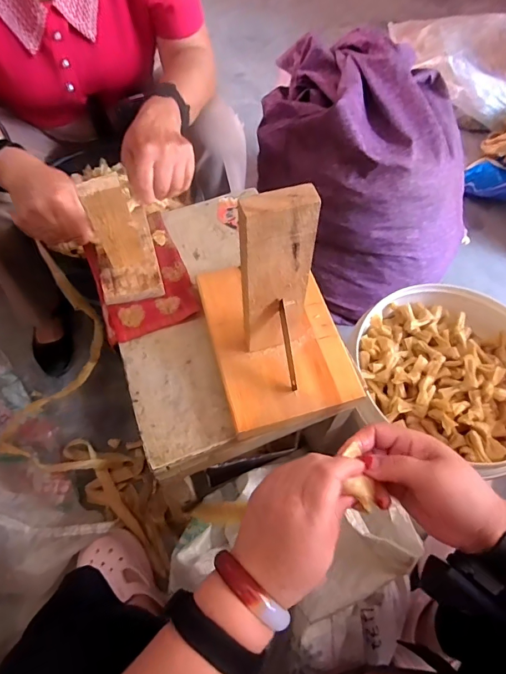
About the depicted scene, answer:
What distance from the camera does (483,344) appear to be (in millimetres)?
681

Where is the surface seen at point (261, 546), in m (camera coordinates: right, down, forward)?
(0.006, 0.155, 0.301)

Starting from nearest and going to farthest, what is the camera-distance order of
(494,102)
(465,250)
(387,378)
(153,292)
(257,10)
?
1. (153,292)
2. (387,378)
3. (465,250)
4. (494,102)
5. (257,10)

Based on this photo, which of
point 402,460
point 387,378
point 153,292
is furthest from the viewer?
point 387,378

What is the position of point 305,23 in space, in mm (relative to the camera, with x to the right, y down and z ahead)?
(233, -1371, 1896)

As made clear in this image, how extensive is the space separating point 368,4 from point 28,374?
215.7 cm

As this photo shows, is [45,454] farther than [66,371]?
No

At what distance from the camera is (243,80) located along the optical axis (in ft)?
5.213

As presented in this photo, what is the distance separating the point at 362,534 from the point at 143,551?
42.6 cm

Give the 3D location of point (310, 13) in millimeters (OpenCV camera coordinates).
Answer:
(257, -1441, 1936)

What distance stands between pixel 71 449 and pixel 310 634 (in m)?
0.600

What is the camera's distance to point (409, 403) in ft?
1.898

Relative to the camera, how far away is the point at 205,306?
490 mm

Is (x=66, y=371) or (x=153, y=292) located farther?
(x=66, y=371)

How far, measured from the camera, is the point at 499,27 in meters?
1.420

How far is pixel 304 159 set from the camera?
32.68 inches

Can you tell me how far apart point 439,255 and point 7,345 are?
39.40 inches

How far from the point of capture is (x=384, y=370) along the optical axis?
2.055 ft

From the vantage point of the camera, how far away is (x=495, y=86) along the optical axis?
1310 mm

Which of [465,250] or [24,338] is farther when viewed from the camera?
[465,250]

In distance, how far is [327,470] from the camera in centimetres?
30.4

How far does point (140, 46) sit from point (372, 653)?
0.994 metres

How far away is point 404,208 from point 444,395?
422 mm
